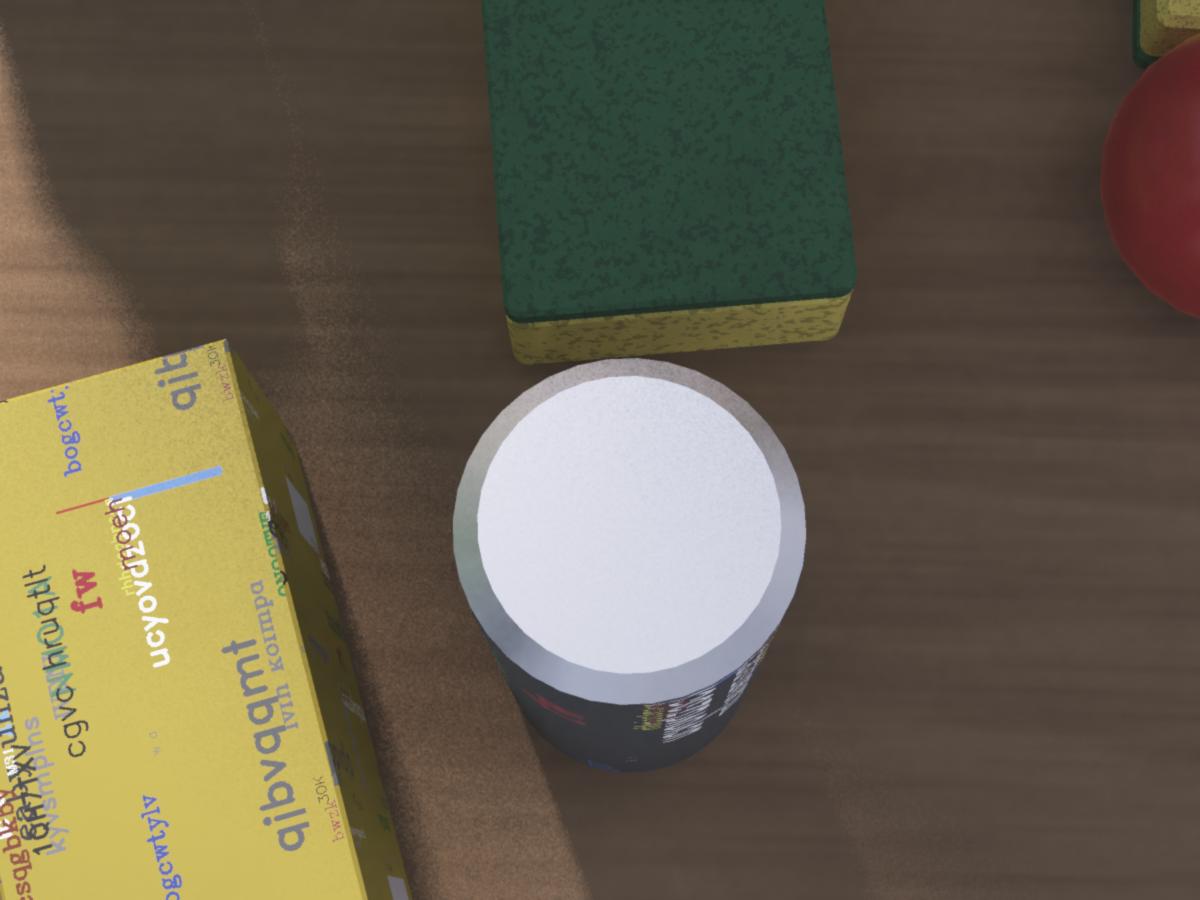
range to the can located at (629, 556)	11 inches
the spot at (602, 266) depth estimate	16 inches
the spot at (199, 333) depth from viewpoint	17 inches
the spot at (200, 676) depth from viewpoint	13 inches
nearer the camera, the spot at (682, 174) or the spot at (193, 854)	the spot at (193, 854)
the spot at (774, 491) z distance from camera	11 inches
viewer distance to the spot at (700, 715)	13 inches
